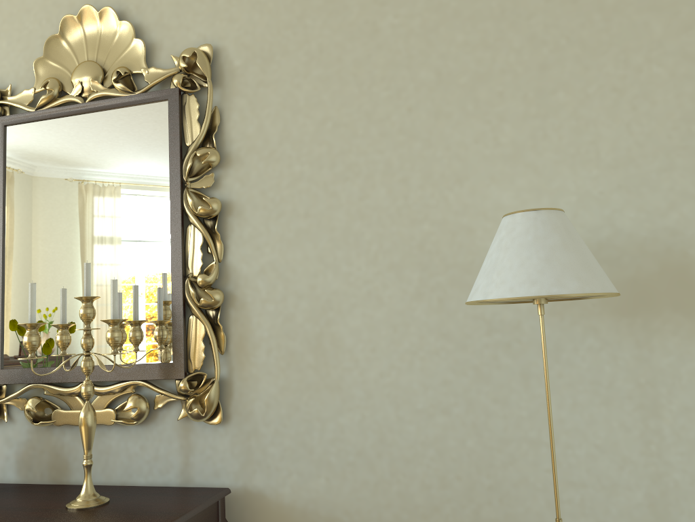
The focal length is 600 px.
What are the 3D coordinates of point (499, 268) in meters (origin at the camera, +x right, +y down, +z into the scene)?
(0.37, 0.02, 1.48)

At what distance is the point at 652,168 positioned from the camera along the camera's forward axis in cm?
181

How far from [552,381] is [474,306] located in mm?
320

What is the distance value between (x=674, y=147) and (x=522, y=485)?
111 centimetres

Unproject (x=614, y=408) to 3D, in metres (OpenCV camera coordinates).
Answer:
(0.79, 0.43, 1.77)

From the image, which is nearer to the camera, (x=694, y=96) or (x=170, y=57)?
(x=694, y=96)

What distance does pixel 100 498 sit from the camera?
1872mm

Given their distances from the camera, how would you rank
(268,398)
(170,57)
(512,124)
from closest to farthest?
(512,124) → (268,398) → (170,57)

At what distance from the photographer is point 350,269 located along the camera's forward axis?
2.02 m

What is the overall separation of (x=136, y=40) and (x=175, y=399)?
4.41ft

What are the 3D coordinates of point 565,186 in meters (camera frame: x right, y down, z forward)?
(0.68, -0.23, 1.87)

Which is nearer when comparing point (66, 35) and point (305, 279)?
point (305, 279)

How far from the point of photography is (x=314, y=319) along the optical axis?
2034mm

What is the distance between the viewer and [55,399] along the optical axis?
2265 mm

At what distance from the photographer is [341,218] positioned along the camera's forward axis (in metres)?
2.04

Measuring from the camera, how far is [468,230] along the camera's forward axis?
1.93 m

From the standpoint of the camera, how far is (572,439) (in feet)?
5.89

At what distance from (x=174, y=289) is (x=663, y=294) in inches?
62.0

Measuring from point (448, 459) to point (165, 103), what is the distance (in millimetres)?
1581

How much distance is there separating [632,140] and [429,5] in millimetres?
798

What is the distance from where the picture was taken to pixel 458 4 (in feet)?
6.59

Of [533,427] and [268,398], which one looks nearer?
[533,427]

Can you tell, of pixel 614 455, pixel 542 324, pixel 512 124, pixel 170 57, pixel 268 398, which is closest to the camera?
pixel 542 324
